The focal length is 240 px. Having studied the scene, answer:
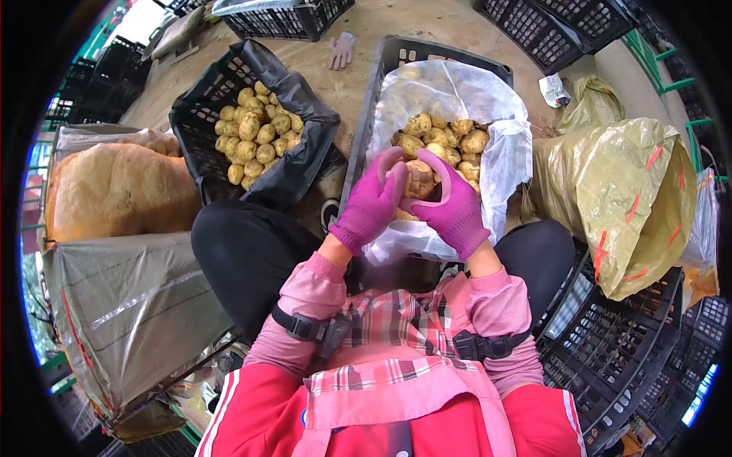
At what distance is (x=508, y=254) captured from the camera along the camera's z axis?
0.35 meters

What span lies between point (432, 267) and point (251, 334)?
543 mm

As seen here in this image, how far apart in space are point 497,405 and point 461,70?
2.071 ft

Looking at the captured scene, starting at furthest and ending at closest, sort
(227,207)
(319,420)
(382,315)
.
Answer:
(382,315) → (227,207) → (319,420)

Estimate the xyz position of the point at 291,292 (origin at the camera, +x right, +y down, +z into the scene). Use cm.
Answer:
(-11.6, 6.2, 30.0)

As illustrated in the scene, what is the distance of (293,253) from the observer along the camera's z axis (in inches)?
14.06

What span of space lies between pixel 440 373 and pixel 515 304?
0.470 feet

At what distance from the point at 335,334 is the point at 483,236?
24.5 centimetres

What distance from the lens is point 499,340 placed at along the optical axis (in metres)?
0.28

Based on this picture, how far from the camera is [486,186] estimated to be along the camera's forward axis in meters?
0.49

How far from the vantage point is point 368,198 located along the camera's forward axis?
0.30 metres

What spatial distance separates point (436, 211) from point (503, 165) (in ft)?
0.89

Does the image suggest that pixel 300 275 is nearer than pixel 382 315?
Yes

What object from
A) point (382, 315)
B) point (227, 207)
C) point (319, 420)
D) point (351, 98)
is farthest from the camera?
point (351, 98)

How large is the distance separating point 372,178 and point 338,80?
0.62 metres

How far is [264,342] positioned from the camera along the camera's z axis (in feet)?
0.93

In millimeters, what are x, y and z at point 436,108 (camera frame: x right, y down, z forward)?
(142, -330, 475)

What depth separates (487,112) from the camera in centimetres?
44.3

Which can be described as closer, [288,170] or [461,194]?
[461,194]

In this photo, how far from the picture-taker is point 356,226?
30.2cm

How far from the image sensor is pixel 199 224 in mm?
266

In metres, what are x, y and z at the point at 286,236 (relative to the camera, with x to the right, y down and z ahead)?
(-0.144, -0.015, 0.354)
